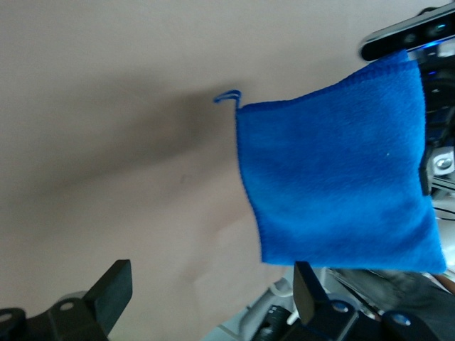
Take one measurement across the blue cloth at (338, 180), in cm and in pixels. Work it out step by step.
Physical size ≈ 16.6 cm
Opposite edges: (318, 91), (359, 268)
Size in the image = √((359 - 318)² + (268 - 91)²) = 182 px
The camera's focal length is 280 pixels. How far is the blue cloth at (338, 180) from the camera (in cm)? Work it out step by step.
Distance = focal length · physical size / size in the image = 280 · 16.6 / 182 = 25.5 cm
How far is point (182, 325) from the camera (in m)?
0.704
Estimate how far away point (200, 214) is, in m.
0.626
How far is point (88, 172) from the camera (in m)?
0.443
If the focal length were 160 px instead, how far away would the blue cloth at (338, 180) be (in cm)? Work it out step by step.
Distance = focal length · physical size / size in the image = 160 · 16.6 / 182 = 14.6 cm
